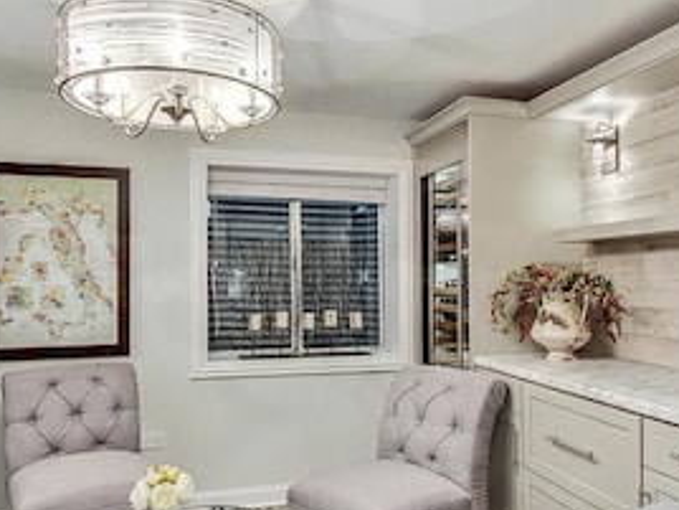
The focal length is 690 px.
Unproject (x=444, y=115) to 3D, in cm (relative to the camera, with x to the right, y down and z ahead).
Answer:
(58, -73, 375)

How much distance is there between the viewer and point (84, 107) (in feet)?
7.47

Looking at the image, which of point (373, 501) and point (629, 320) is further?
point (629, 320)

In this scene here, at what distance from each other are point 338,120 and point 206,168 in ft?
2.68

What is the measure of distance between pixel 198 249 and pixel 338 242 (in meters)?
0.82

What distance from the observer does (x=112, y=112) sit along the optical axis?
229cm

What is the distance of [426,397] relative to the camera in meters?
3.15

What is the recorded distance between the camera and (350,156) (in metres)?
4.15

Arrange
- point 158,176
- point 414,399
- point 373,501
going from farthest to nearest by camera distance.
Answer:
point 158,176 > point 414,399 > point 373,501

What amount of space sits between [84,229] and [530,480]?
259 cm

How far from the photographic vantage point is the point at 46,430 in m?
3.28

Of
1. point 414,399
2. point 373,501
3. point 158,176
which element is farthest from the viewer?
point 158,176

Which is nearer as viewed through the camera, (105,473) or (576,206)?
(105,473)

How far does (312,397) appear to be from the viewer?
13.2ft

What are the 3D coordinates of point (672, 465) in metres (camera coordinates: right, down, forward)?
(1.05, 0.66, 2.03)

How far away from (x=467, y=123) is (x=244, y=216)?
139 centimetres

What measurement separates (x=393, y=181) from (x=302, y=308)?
0.95 meters

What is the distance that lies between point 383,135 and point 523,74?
3.55ft

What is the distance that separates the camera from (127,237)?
12.5 ft

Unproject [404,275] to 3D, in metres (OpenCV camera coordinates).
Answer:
(0.41, 0.14, 4.14)

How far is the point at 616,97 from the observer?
3140mm

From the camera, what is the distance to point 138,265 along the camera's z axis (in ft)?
12.6

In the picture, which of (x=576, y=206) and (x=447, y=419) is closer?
(x=447, y=419)
